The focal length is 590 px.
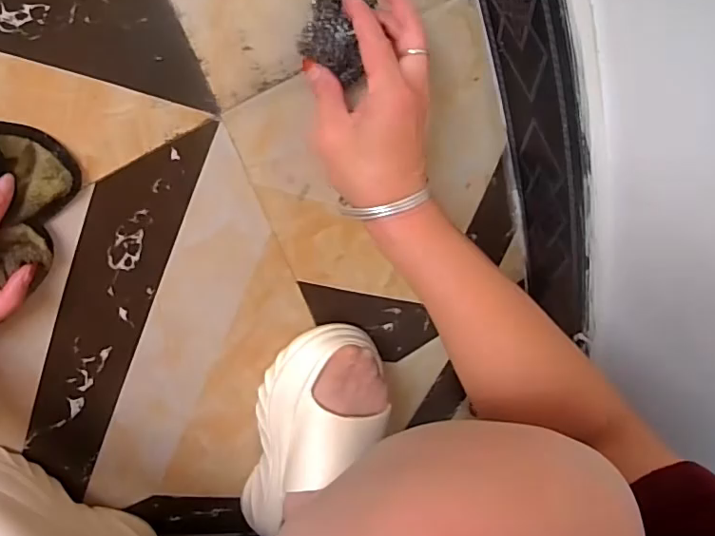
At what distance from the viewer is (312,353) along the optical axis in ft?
1.534

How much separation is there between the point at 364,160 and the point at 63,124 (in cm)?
18.5

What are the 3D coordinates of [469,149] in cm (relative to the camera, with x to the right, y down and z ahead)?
(9.6, -9.7, 48.0)

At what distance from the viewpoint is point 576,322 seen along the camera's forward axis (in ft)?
1.798

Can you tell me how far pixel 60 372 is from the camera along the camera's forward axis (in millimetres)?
398

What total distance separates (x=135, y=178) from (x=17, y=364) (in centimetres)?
17.1

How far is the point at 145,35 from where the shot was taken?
31.4 cm

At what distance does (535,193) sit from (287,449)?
0.312 meters

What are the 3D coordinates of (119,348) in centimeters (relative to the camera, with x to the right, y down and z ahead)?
(-17.6, 6.4, 41.3)

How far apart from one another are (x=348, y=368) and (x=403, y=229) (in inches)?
6.39

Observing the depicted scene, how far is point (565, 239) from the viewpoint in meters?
0.503

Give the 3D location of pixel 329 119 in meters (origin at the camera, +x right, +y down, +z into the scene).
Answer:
(-0.016, -0.090, 0.348)

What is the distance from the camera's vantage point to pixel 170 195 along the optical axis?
37.5cm

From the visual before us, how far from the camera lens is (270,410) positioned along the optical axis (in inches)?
19.38

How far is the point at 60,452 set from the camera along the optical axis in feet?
1.426

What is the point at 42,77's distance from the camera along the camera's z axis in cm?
29.7

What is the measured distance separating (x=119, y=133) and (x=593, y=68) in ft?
1.043

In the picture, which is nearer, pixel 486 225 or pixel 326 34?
pixel 326 34

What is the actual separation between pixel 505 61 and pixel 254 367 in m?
0.325
